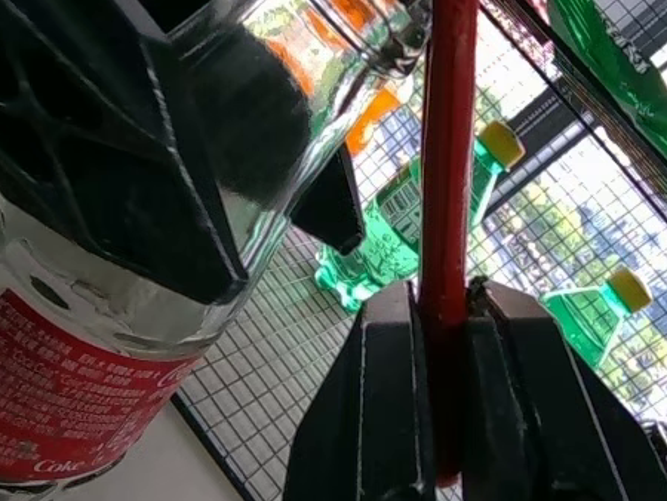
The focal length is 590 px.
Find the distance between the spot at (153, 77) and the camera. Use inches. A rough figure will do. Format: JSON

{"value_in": 3}

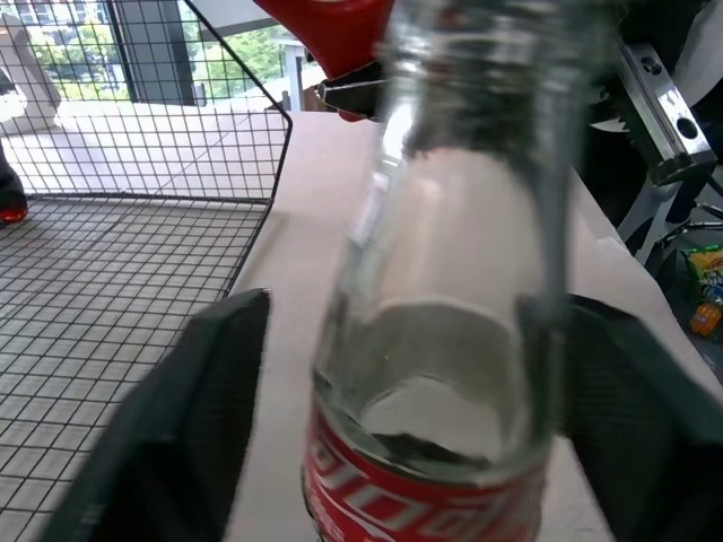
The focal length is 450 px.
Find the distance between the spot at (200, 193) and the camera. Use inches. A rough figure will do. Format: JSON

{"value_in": 15}

